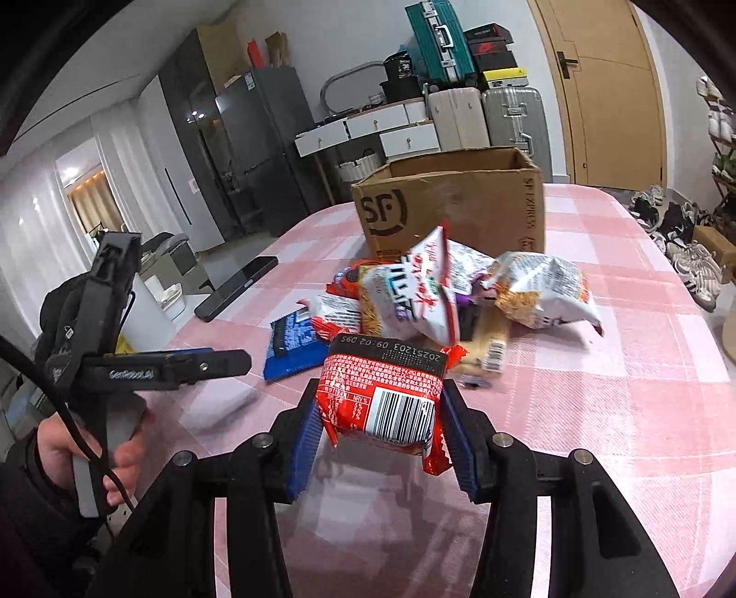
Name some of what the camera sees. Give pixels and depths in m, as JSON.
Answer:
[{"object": "red snack packet", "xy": [382, 391], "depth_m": 0.104}, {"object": "open cardboard box", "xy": [456, 207], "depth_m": 0.253}]

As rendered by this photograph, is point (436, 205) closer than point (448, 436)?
No

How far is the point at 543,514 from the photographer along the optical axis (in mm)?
100

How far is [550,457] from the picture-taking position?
0.225 ft

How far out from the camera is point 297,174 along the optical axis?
1.871 m

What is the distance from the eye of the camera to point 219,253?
272.4 cm

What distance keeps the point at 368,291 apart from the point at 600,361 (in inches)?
7.04

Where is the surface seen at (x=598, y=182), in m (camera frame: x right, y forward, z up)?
(1.634, 1.465, 1.025)

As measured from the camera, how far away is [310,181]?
1.968m

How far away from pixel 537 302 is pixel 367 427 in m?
0.136

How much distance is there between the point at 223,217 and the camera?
252.5 centimetres

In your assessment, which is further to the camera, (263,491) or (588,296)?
(588,296)

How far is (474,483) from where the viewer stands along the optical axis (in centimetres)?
6.4

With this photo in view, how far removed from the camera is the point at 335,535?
124 millimetres

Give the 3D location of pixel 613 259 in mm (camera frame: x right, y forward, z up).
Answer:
(257, 229, 66)

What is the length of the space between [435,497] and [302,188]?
2.208m

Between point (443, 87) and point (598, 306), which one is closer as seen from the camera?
point (598, 306)

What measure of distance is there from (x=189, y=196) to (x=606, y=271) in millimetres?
3530
